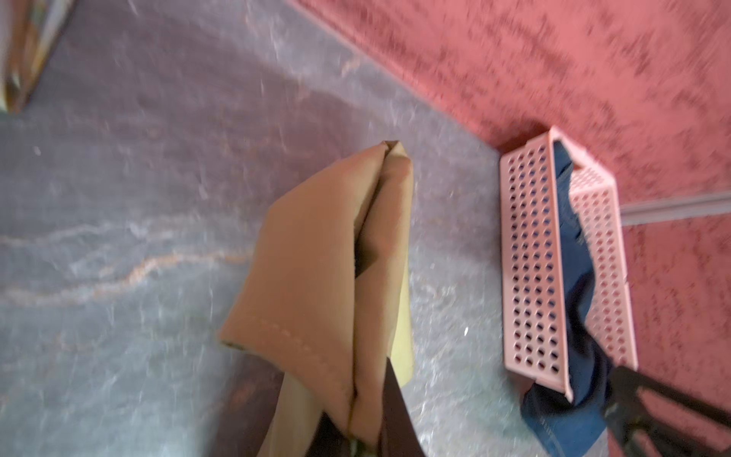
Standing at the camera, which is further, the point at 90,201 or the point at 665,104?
the point at 665,104

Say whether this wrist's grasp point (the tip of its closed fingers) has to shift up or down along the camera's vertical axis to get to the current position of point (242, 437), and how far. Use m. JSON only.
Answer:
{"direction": "down", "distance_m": 0.100}

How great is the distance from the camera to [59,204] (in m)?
0.164

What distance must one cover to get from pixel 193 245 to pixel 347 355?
0.175m

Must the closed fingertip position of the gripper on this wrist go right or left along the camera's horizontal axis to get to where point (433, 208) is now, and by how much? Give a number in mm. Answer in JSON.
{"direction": "right", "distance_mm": 95}

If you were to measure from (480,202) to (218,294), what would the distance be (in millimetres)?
367

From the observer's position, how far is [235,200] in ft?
0.715

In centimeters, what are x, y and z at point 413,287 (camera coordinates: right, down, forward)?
(6.0, 6.8, 30.6)

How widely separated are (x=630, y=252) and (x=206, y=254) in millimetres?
852

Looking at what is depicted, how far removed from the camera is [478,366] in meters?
0.347

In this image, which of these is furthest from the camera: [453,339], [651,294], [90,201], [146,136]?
[651,294]

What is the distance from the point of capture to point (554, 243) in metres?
0.341

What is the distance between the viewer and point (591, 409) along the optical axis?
29.3cm

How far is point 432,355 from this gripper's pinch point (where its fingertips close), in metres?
0.247

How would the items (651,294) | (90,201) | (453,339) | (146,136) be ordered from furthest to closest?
(651,294)
(453,339)
(146,136)
(90,201)

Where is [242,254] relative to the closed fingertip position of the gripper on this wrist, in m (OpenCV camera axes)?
(-0.100, -0.029, 0.121)

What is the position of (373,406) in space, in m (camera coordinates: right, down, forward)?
(0.003, 0.046, 0.070)

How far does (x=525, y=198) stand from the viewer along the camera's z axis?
389mm

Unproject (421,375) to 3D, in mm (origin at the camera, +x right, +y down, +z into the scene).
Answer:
(67, 159, 294)

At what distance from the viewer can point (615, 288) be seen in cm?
45.9

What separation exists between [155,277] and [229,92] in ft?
0.506

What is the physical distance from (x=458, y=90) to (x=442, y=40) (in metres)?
0.082

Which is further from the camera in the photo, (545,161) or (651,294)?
(651,294)

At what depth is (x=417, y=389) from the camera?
28.8 cm

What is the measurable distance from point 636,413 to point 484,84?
0.354 metres

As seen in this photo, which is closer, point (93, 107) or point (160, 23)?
point (93, 107)

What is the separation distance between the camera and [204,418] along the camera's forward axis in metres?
0.186
